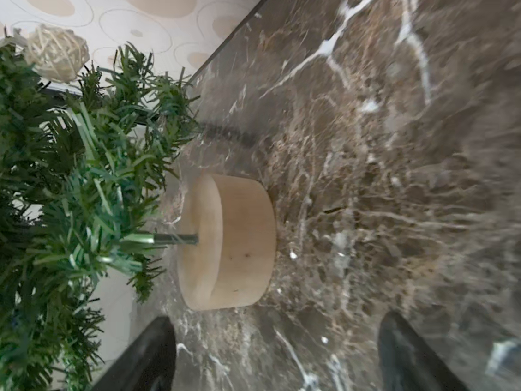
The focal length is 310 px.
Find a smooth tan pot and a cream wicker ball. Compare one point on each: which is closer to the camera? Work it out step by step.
Smooth tan pot: pixel (224, 267), depth ≈ 23.3 cm
Cream wicker ball: pixel (58, 56), depth ≈ 16.5 cm
Depths: 16.5 < 23.3
Answer: cream wicker ball
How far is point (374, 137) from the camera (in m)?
0.187
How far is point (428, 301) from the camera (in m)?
0.147
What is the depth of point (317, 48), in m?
0.248
